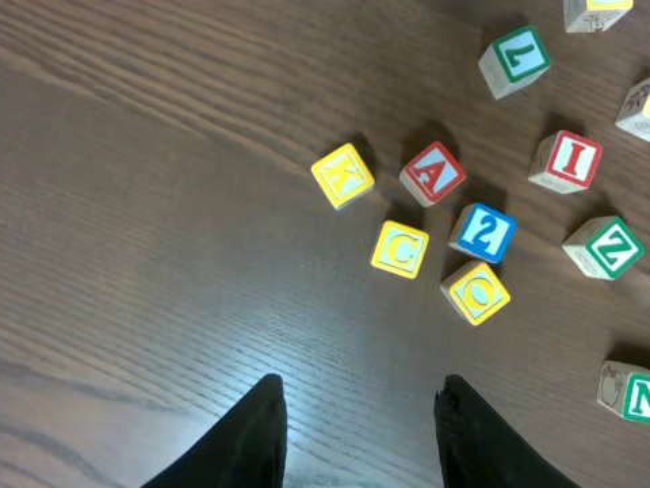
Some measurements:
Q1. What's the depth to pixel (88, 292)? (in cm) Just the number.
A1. 31

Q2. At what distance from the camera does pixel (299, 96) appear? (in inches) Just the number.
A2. 12

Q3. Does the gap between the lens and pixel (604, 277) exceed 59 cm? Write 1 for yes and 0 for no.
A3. 0

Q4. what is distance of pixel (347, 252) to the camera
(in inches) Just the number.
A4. 12

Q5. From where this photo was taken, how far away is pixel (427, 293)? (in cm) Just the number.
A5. 30

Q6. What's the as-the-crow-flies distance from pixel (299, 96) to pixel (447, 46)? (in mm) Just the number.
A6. 108

